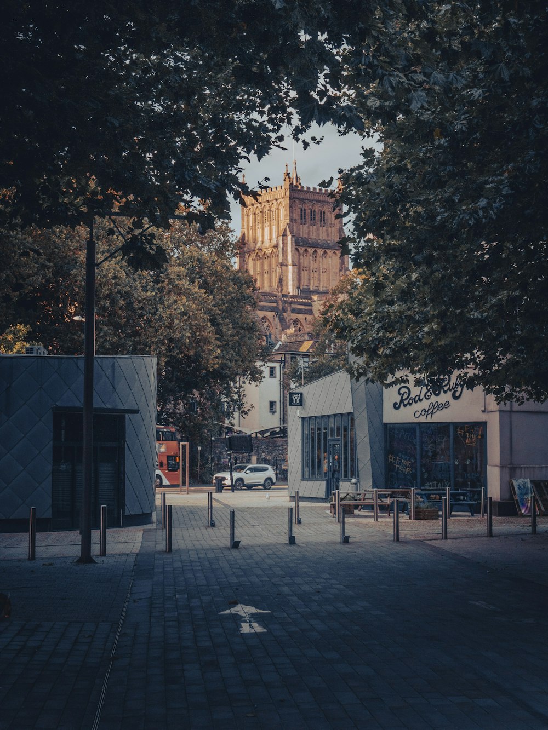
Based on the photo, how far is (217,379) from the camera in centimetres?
4775

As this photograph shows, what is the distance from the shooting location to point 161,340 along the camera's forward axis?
4084 cm

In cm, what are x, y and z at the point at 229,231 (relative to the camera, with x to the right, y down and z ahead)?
(-246, -737, 4941)

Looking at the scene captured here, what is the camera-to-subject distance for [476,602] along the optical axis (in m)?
11.1

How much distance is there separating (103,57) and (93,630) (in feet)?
20.7

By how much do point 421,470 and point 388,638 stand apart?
2066cm

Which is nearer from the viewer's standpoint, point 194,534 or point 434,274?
point 434,274

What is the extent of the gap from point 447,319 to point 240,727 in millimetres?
10053

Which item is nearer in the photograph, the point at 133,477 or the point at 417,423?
the point at 133,477

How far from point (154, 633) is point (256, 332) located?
41.9 m

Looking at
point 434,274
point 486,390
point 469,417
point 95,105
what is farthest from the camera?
point 469,417

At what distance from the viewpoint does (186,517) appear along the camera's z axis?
26.0 metres

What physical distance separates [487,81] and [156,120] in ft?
13.8

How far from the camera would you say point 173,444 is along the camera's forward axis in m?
61.8

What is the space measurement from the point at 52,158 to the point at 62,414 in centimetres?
1343

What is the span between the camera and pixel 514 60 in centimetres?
1086

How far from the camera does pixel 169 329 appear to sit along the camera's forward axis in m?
41.3

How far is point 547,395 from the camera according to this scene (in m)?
18.4

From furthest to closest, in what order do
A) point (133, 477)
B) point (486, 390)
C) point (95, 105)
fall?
point (133, 477), point (486, 390), point (95, 105)

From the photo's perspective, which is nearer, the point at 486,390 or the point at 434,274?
the point at 434,274

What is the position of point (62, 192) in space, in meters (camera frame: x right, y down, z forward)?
(-2.71, -2.21, 11.49)

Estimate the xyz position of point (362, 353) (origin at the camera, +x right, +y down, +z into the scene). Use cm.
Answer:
(178, -23, 1802)

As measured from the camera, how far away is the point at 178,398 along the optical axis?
47562 mm
